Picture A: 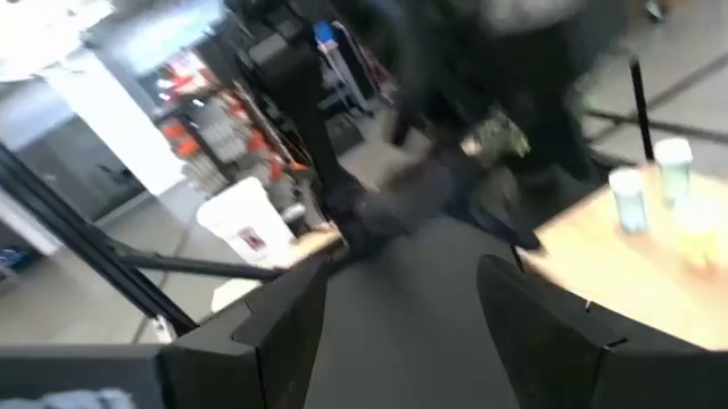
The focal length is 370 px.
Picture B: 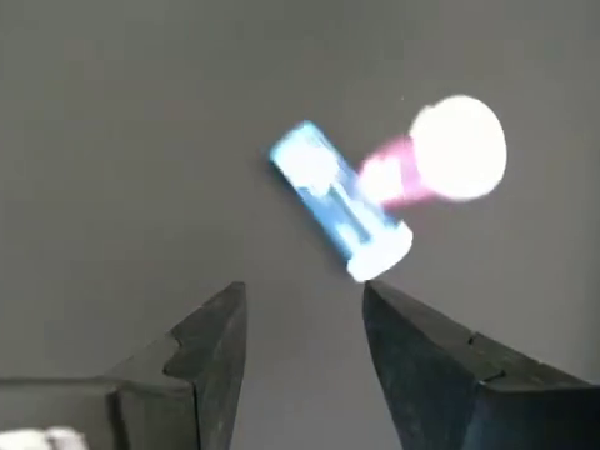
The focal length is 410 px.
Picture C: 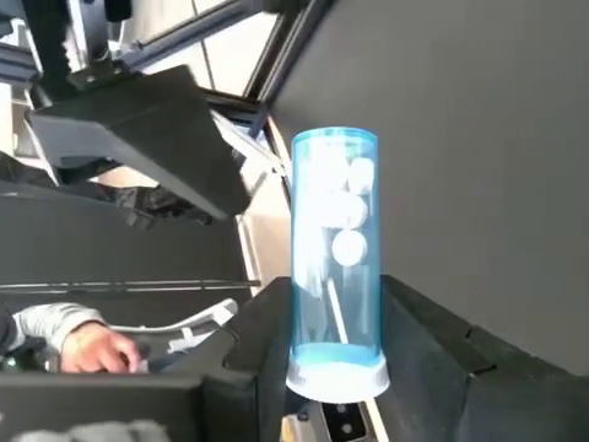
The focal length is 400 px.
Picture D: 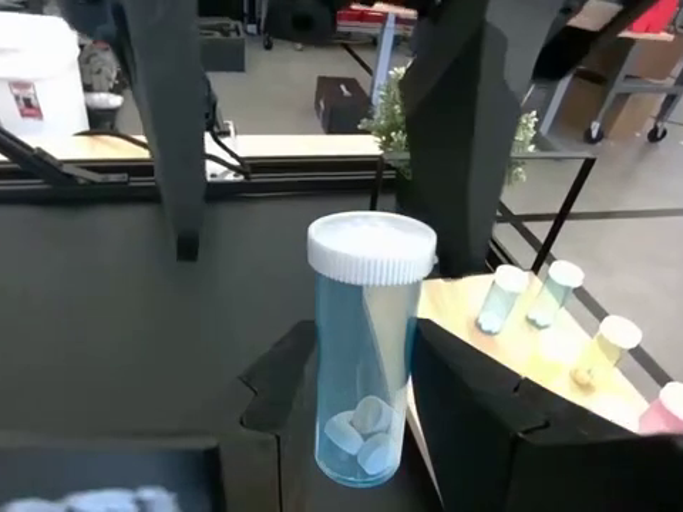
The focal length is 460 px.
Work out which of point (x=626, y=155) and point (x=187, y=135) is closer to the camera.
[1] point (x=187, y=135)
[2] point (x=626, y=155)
1
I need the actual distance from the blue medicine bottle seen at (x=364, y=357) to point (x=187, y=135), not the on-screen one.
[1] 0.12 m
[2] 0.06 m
2
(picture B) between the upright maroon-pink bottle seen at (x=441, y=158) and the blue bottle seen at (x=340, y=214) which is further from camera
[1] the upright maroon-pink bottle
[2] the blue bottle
2
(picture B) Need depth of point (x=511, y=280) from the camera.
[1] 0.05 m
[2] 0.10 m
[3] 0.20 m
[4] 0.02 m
3
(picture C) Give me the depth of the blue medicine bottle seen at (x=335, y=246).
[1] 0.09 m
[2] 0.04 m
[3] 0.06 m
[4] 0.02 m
1
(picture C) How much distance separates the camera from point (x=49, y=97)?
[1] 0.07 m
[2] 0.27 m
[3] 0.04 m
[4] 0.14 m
4
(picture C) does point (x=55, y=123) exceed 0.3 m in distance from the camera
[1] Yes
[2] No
2
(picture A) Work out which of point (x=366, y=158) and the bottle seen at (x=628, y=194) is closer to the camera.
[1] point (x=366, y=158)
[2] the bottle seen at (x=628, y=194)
2
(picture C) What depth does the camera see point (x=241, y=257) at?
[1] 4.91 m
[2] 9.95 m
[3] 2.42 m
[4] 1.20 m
3
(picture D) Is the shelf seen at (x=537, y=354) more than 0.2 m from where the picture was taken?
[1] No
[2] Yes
2
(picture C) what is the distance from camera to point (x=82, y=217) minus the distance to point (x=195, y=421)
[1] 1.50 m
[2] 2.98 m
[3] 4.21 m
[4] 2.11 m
4
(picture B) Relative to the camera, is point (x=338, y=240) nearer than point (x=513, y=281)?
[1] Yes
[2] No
1
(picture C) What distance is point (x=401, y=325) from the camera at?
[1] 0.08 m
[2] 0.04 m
1
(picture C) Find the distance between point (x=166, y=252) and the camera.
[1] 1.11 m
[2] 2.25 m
2
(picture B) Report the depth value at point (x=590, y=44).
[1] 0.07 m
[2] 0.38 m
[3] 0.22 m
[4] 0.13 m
3
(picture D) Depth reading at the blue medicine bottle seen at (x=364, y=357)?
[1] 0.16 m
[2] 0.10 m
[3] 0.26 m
2
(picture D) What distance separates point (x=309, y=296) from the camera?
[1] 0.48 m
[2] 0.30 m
1
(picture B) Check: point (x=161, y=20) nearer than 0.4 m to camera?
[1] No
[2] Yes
2
